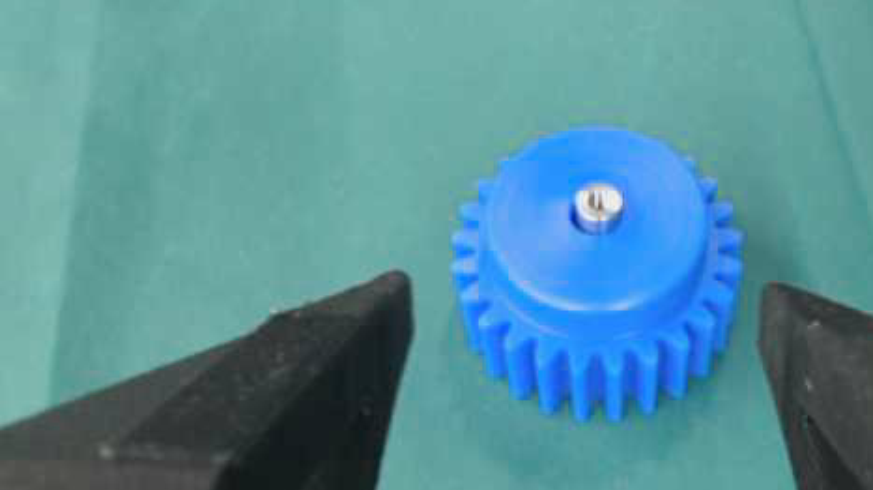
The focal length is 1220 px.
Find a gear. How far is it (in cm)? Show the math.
Pixel: (595, 268)
Edges: (455, 273), (741, 273)
Size in the image = 741 − 455 = 286 px
Real size ≈ 7.6 cm
Distance = focal length × real size ÷ size in the image = 1220 × 7.6 ÷ 286 = 32.4 cm
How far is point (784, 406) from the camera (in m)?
0.146
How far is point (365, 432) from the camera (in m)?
0.134
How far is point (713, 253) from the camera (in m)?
0.326
